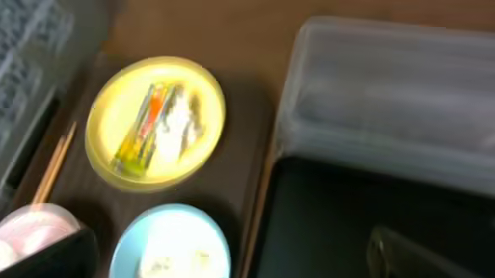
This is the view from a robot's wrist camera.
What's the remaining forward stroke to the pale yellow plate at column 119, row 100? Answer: 12.3 in.
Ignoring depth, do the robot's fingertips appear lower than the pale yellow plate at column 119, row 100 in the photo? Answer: Yes.
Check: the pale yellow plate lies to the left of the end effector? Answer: Yes.
